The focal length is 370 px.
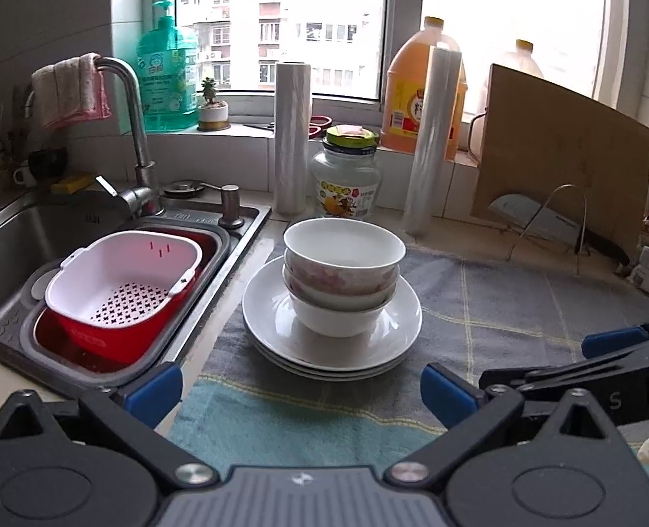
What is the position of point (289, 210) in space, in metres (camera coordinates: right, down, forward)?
(-0.057, -0.088, 0.607)

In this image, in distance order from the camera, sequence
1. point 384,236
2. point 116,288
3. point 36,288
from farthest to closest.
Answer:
1. point 36,288
2. point 116,288
3. point 384,236

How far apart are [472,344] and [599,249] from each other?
339 millimetres

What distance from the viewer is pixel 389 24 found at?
0.58 m

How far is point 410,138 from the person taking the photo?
589mm

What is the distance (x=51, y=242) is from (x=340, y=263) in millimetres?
734

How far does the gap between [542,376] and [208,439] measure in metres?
0.26

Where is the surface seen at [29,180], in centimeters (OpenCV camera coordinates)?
(-70.4, -21.0, 65.6)

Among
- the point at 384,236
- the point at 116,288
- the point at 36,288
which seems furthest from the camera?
the point at 36,288

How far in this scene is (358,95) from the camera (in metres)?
0.70

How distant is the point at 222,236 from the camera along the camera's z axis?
541 millimetres

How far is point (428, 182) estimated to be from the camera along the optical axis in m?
0.54

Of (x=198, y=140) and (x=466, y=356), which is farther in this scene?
(x=198, y=140)

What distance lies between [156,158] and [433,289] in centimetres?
58.2

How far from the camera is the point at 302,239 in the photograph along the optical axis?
1.157ft

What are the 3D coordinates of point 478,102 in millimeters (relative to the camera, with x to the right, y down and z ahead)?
(270, -278, 553)

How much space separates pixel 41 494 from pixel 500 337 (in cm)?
44.8

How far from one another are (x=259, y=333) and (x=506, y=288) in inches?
14.15

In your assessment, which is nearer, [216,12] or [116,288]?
[116,288]

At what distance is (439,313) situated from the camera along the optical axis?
425 millimetres

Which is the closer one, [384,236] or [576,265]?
[384,236]

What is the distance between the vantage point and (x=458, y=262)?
1.712 ft

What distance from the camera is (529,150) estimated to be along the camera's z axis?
495mm
